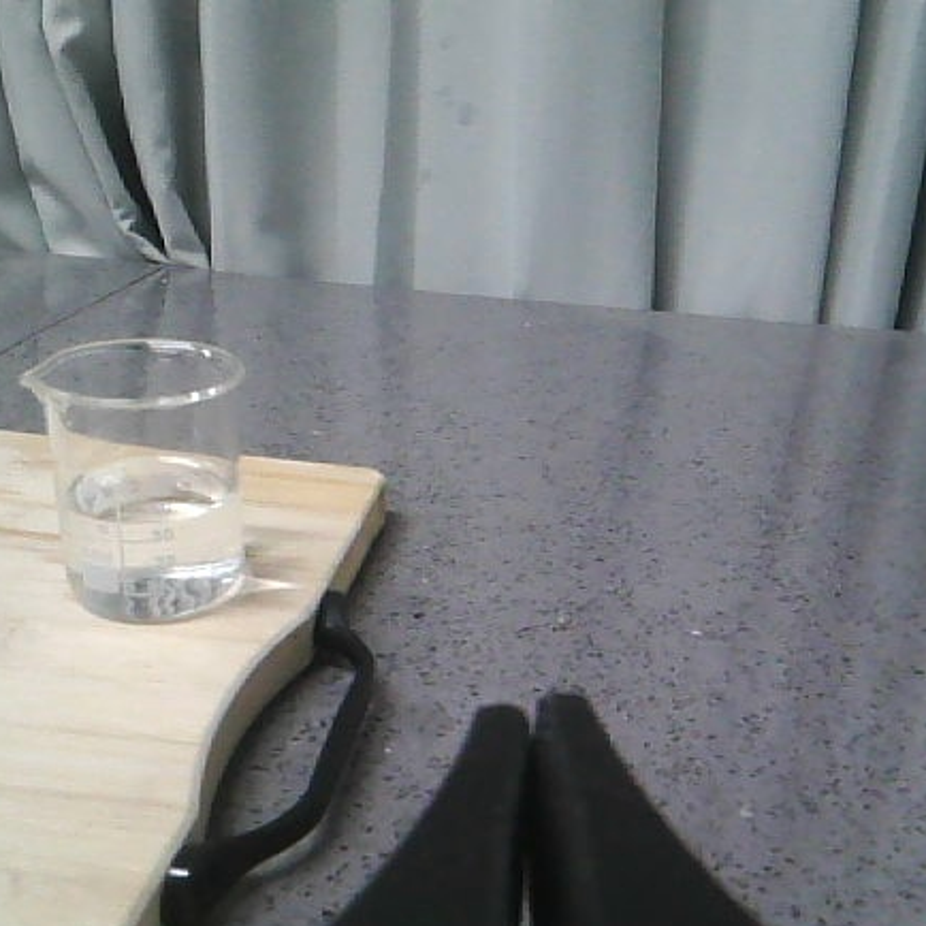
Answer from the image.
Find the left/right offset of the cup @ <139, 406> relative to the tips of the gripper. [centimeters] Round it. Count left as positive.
9
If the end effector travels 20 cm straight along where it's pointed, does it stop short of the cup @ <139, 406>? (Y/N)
N
